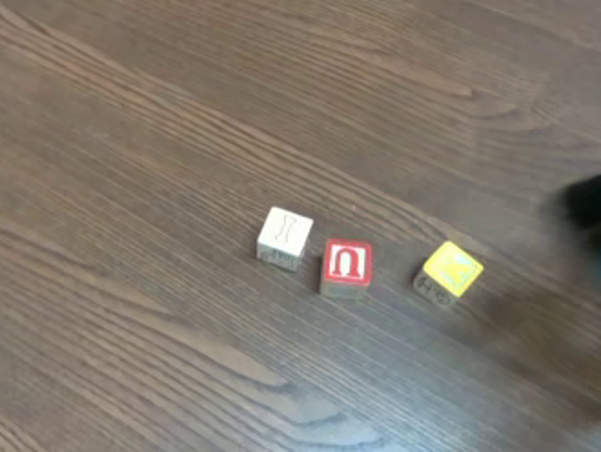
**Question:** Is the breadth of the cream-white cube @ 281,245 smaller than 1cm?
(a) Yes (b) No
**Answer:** b

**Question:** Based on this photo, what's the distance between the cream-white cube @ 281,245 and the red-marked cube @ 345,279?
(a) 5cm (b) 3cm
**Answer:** a

